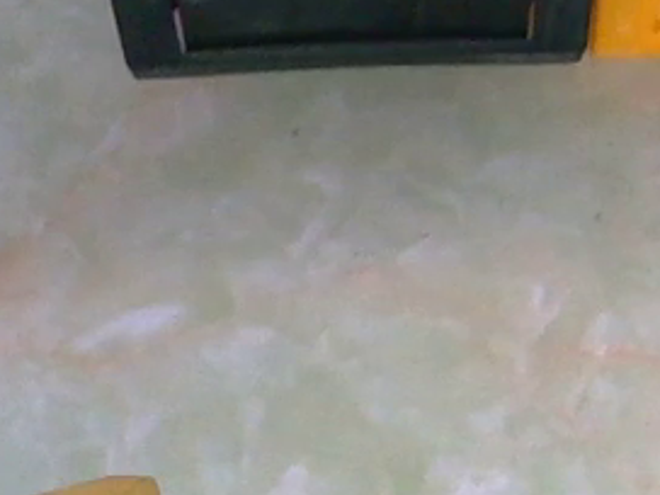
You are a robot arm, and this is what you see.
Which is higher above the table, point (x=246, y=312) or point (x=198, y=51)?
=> point (x=198, y=51)
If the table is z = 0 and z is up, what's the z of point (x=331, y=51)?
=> 3.1 cm
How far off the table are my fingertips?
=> 16.4 cm
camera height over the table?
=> 26.4 cm
